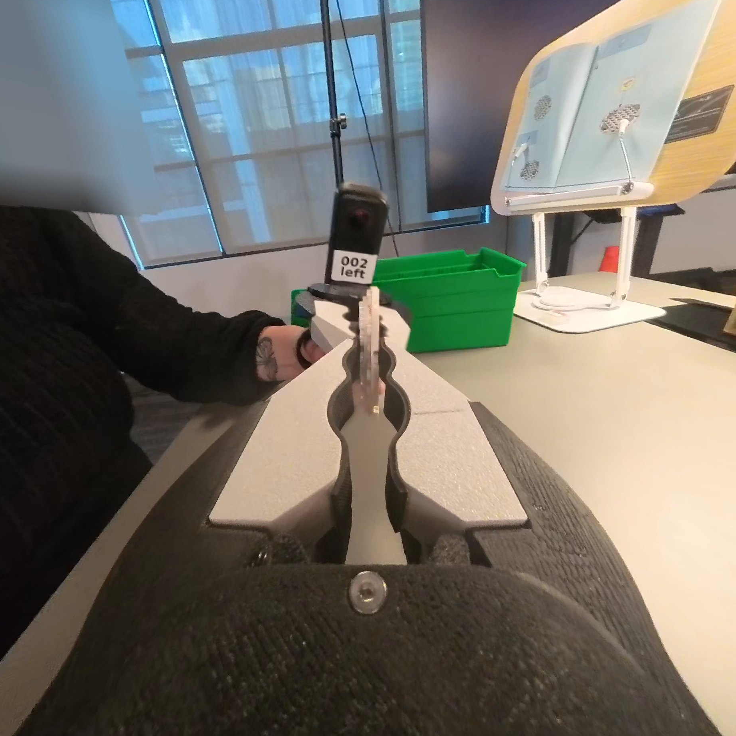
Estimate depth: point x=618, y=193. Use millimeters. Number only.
377

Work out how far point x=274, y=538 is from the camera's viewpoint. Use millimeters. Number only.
62

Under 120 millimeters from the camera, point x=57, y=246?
No.

